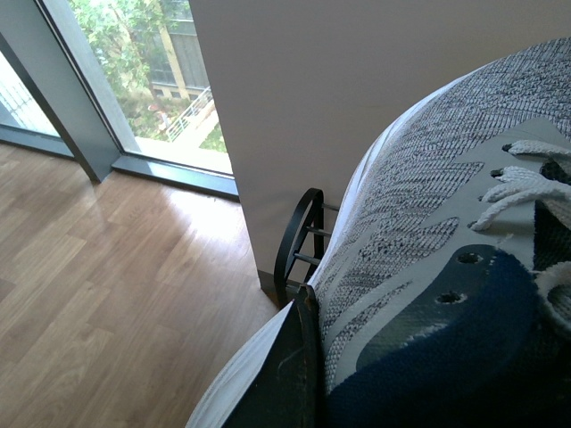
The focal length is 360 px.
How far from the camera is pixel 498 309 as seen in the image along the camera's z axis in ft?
0.190

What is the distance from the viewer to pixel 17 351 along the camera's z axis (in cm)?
102.8

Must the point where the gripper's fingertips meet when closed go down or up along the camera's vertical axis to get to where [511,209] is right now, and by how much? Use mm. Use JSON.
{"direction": "up", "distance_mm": 24}

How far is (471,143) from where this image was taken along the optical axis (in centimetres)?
10.9

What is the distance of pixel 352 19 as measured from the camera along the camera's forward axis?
0.421 m

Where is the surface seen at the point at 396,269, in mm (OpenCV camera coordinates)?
(26, 12, 81)

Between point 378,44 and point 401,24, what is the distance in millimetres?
33

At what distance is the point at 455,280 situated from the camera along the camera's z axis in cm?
6.6

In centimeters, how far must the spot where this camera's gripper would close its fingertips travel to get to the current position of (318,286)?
0.3

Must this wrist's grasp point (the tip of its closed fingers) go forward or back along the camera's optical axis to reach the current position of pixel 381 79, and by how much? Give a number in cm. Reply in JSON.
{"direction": "forward", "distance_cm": 35.6}

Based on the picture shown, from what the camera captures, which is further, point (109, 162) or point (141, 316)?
point (109, 162)

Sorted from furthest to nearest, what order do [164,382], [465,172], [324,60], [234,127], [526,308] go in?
[164,382] > [234,127] > [324,60] > [465,172] > [526,308]

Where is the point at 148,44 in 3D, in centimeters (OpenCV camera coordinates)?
(-46.3, -59.5, 119.9)

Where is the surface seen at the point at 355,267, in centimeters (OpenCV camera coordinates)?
(1.8, 1.2, 9.1)

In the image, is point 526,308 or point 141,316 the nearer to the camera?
point 526,308

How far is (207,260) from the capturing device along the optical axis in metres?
1.196

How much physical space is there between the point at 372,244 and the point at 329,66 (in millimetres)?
435

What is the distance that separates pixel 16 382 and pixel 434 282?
1.263 metres

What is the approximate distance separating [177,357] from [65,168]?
3.680 ft

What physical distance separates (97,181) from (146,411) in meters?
1.018

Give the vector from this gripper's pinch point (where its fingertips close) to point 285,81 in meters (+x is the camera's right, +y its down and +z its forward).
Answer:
(-0.007, -0.221, 0.414)

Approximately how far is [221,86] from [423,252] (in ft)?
1.812

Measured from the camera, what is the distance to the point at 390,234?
0.303 feet

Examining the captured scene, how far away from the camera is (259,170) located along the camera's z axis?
2.252 feet

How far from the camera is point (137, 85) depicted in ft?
4.501

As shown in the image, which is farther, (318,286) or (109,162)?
(109,162)

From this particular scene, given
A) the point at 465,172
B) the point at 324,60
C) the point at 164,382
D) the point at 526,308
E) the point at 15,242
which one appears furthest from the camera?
the point at 15,242
